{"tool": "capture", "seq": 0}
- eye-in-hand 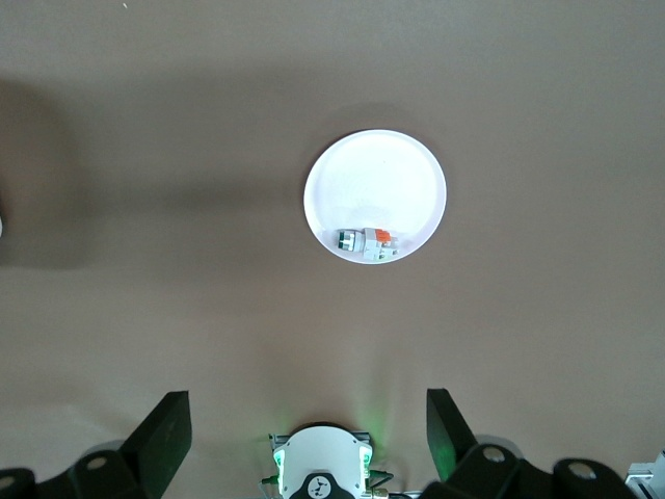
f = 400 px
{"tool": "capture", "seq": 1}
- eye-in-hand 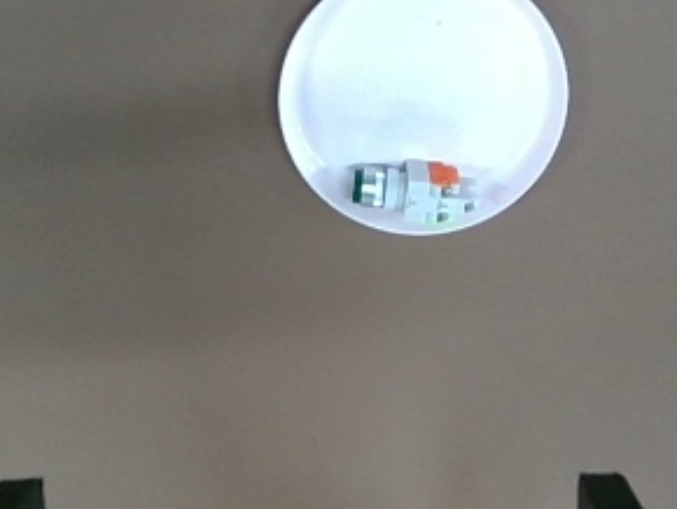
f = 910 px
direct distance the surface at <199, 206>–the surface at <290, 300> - 9 centimetres
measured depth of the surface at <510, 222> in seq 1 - 63 centimetres
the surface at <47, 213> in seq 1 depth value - 63 centimetres
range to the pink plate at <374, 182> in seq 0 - 53 centimetres
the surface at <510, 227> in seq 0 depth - 56 centimetres
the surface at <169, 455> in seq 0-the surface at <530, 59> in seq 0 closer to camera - the surface at <169, 455> in seq 0
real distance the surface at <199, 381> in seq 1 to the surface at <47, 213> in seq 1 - 17 centimetres
